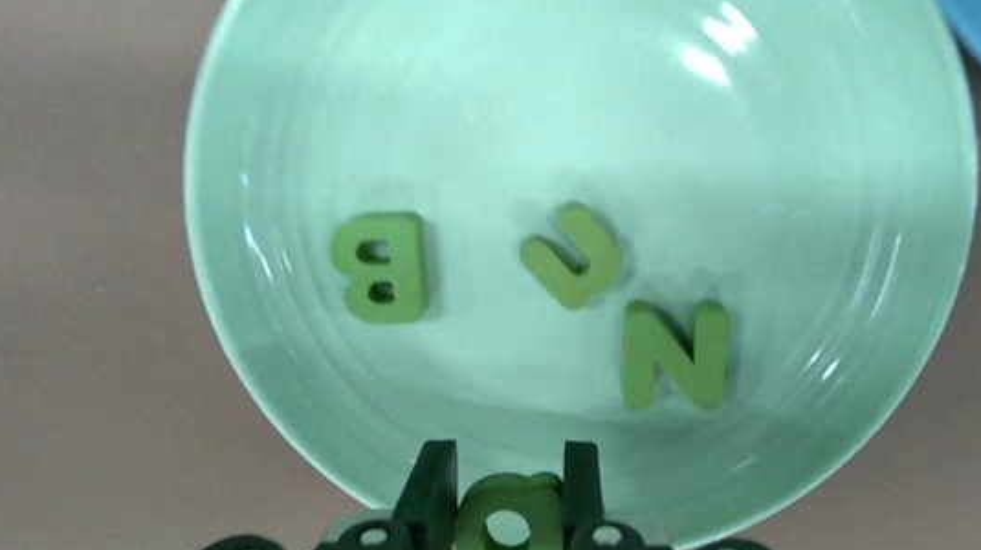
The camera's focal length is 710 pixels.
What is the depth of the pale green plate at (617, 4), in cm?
17.4
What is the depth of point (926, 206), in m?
0.18
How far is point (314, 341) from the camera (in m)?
0.20
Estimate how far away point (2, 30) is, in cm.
19.3
